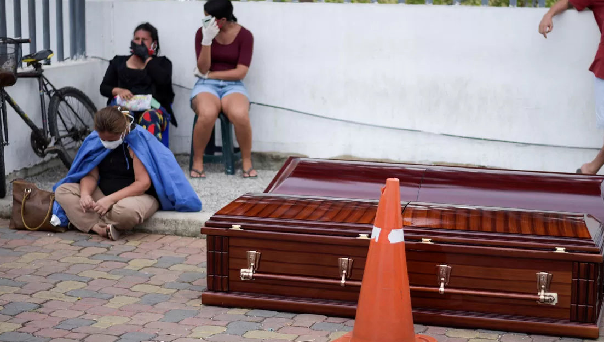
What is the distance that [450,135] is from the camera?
7.90 m

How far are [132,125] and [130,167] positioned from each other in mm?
315

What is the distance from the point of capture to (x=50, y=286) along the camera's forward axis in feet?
17.5

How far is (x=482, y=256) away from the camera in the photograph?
4516 mm

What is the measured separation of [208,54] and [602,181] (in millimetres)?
3856

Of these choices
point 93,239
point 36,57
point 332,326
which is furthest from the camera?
point 36,57

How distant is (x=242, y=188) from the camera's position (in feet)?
24.8

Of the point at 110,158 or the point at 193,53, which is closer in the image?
the point at 110,158

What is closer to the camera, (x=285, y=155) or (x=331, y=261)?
(x=331, y=261)

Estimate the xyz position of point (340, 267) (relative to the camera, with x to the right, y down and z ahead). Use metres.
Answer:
(0.21, 0.53, 4.76)

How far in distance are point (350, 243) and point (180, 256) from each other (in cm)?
171

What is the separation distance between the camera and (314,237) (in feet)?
15.5

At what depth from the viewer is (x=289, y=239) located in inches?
188

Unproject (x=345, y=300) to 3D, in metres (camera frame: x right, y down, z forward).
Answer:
(0.24, 0.71, 4.82)

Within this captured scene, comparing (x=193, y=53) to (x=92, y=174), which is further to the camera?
(x=193, y=53)

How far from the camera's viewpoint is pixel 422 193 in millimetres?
5341

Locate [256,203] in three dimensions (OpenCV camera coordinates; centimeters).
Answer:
(-27, 19, 521)

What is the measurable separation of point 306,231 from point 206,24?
3.46 meters

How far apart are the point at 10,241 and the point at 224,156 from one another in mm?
2313

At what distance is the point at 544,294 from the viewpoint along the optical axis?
446 centimetres

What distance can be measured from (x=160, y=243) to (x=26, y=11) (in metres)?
4.58

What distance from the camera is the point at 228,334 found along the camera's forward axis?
460 centimetres

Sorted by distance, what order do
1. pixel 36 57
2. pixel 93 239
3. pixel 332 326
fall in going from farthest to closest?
pixel 36 57
pixel 93 239
pixel 332 326
